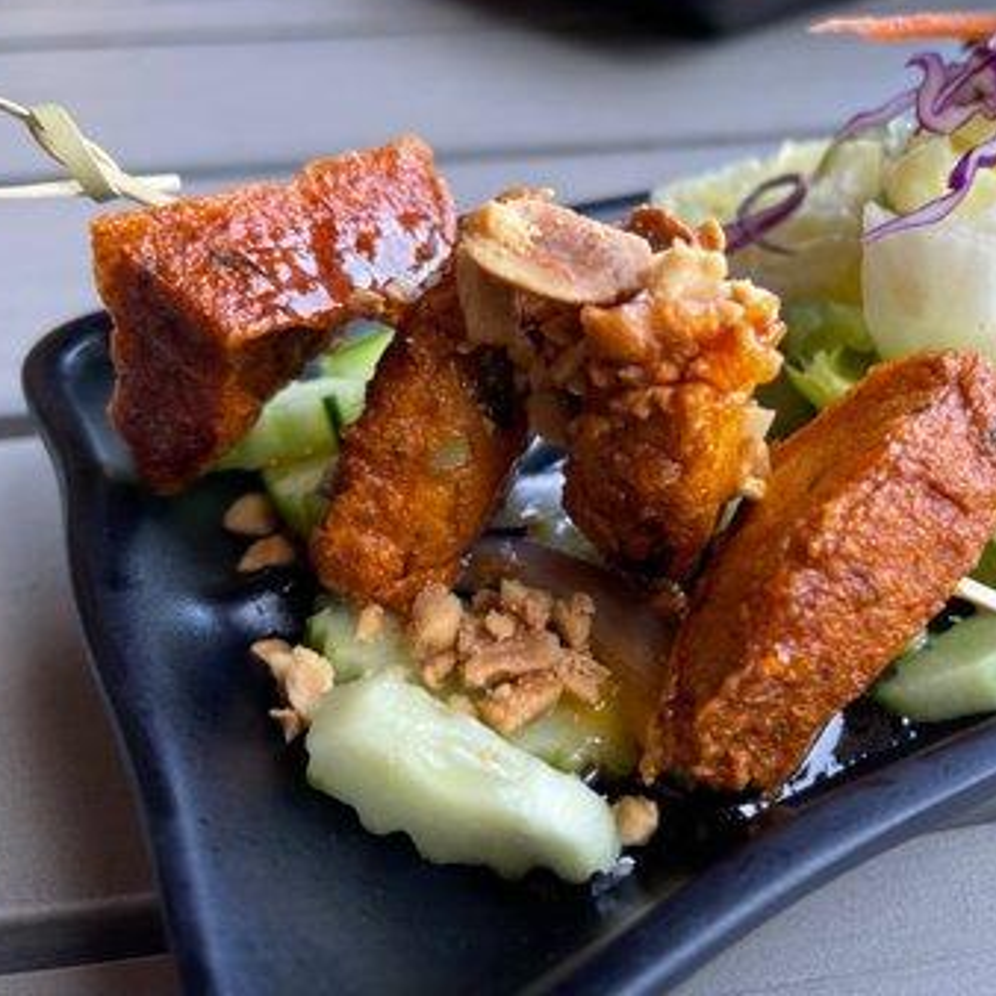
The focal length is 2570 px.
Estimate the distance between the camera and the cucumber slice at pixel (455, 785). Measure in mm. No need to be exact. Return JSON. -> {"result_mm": 290}
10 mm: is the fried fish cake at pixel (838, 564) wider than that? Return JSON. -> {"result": true}
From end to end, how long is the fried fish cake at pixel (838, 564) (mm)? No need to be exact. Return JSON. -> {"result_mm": 60}
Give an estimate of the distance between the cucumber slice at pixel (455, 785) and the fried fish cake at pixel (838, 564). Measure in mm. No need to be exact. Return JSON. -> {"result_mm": 50}
